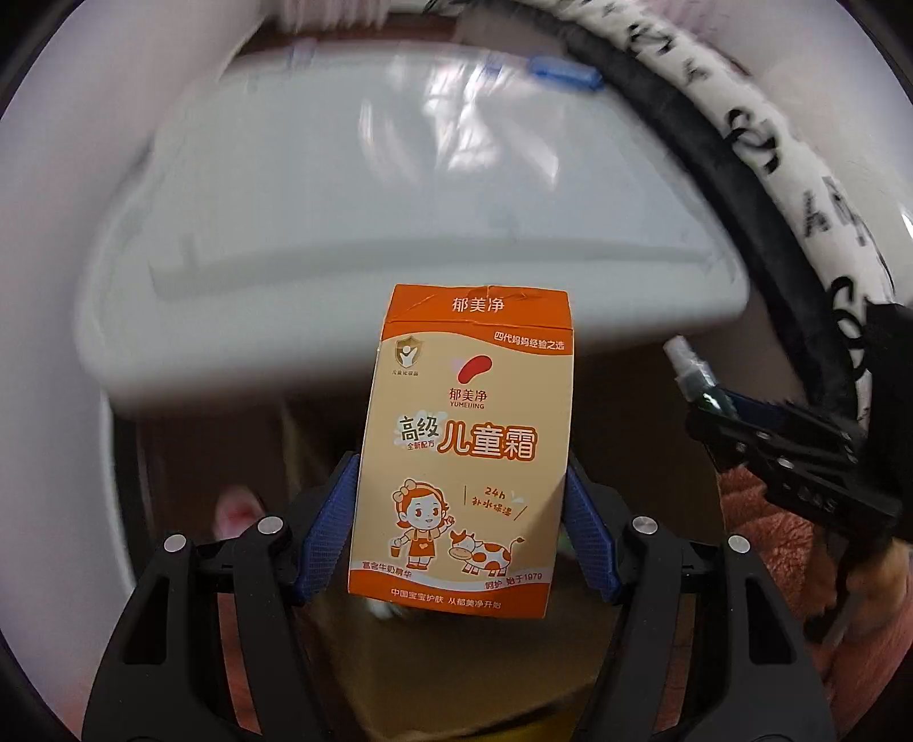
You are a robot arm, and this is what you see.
the orange cream carton range from camera: 104mm.
the orange cream carton width, estimated: 64mm.
